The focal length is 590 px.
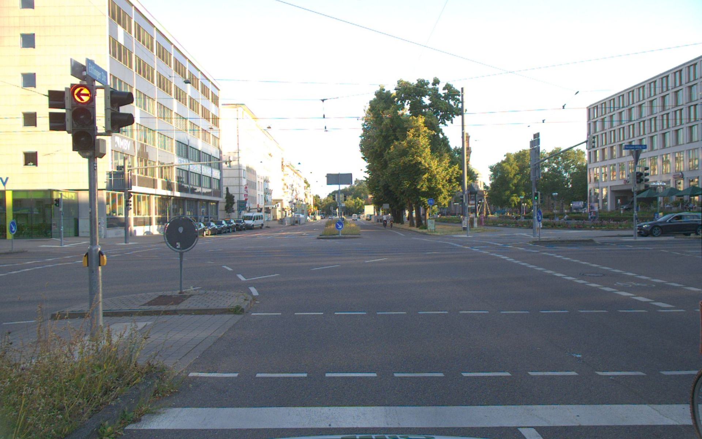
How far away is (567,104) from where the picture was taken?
2295 centimetres

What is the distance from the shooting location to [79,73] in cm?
756

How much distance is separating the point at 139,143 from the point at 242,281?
50733 mm

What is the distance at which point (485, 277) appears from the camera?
1502 centimetres

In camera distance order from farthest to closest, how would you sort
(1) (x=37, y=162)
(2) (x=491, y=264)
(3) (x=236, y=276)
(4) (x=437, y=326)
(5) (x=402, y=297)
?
(1) (x=37, y=162)
(2) (x=491, y=264)
(3) (x=236, y=276)
(5) (x=402, y=297)
(4) (x=437, y=326)

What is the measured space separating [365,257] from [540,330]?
13.4 m

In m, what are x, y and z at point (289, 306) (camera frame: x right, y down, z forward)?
(-1.20, 1.54, 10.59)

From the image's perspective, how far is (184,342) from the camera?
740 centimetres

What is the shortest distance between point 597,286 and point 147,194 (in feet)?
193

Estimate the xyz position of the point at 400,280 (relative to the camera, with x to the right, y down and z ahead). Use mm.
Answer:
(1072, 1511, 14529)

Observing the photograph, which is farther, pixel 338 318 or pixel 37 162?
pixel 37 162

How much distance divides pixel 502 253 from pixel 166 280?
1216cm

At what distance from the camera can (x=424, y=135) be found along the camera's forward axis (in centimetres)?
5965

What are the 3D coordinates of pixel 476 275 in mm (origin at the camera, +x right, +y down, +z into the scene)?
(3144, 1495, 15530)

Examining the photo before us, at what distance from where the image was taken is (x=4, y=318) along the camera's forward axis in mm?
10000

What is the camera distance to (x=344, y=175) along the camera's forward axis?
46236 millimetres

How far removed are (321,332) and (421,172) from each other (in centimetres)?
5325

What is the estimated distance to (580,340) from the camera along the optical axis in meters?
7.65

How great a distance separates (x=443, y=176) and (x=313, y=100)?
40.8 m

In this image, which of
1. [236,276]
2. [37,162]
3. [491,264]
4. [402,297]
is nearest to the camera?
[402,297]

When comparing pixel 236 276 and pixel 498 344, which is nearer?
pixel 498 344

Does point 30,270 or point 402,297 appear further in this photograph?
point 30,270

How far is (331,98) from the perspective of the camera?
831 inches
